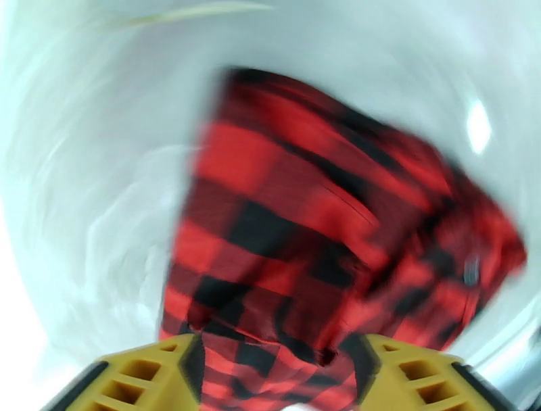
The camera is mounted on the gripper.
The cloth at x=329, y=228 lies ahead of the gripper tips, along the gripper axis, by 9.1 cm.
The lateral move that lines the hand up with the cloth at x=329, y=228 is 2.9 cm right.
